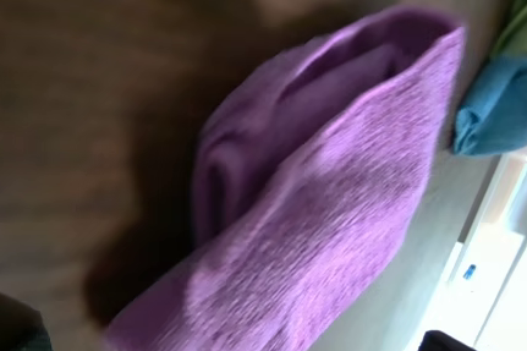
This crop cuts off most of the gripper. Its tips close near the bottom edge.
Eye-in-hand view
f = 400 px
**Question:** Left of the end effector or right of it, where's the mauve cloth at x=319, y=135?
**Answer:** That's right.

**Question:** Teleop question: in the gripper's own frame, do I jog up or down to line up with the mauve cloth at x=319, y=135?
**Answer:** It's up.

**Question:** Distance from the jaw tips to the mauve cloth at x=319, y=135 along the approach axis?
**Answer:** Approximately 38 millimetres.

